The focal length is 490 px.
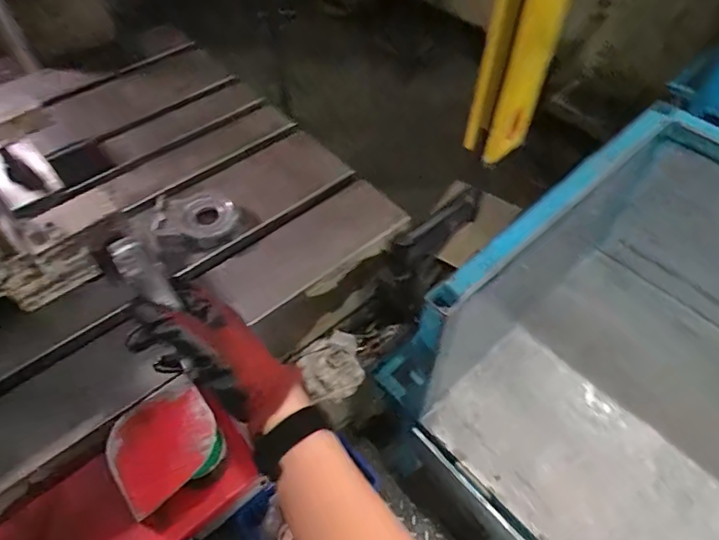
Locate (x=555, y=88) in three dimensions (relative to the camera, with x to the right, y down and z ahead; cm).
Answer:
(103.0, -95.5, 258.0)

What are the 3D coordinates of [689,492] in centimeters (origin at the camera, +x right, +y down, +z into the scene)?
(59.8, 40.3, 88.8)

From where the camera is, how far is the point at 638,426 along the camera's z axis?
955 millimetres

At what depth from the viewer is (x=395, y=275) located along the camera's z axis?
2.803ft

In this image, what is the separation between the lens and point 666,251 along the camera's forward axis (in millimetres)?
1083

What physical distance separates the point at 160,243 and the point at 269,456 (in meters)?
0.474

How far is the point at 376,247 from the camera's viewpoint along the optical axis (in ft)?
2.570

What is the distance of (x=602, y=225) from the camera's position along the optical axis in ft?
3.549

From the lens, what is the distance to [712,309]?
108.9 centimetres

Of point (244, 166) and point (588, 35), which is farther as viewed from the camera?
point (588, 35)

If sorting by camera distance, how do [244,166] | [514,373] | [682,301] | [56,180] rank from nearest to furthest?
[56,180] → [244,166] → [514,373] → [682,301]

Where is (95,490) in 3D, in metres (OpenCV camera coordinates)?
(-0.322, 0.269, 0.599)

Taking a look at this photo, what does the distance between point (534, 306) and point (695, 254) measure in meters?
0.352

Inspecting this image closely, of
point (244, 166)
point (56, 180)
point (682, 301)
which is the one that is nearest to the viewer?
point (56, 180)

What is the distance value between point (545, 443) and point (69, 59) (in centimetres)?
132.5

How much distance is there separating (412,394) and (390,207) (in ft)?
1.355

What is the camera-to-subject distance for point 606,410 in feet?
3.191

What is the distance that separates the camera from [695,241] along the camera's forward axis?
3.465 feet

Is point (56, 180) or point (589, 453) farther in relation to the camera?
point (589, 453)

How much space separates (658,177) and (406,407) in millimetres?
699

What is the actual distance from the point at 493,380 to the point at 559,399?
131 mm

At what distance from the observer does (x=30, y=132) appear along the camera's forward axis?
84.5 centimetres

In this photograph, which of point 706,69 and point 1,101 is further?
point 706,69
